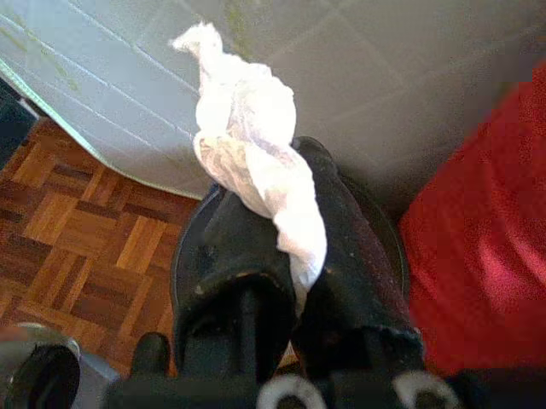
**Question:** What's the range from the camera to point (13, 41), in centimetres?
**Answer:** I'd estimate 42.4 cm.

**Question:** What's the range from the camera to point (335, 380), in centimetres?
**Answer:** I'd estimate 6.2 cm.

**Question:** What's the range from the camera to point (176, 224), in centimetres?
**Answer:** I'd estimate 76.0 cm.

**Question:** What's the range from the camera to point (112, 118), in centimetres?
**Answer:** I'd estimate 53.9 cm.

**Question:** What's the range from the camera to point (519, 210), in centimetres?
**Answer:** I'd estimate 20.7 cm.

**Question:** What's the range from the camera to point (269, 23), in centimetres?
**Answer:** I'd estimate 28.3 cm.

